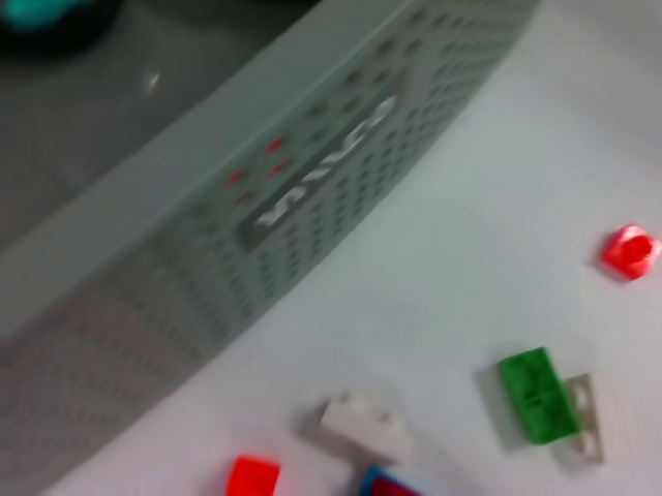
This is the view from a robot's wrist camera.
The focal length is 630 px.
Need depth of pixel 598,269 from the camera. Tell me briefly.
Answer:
The estimated depth of pixel 598,269 from the camera is 25.2 cm.
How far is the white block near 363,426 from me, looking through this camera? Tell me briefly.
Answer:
Seen from the camera, the white block near 363,426 lies at a depth of 21.8 cm.
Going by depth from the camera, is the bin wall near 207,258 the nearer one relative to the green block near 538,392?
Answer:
yes
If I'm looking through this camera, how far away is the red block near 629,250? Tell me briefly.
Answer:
In camera coordinates, the red block near 629,250 has a depth of 24.7 cm.
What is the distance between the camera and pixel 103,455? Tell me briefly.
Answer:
Seen from the camera, pixel 103,455 lies at a depth of 22.4 cm.
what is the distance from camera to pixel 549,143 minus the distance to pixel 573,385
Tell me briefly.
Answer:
Depth-wise, pixel 549,143 exceeds pixel 573,385 by 3.7 cm.
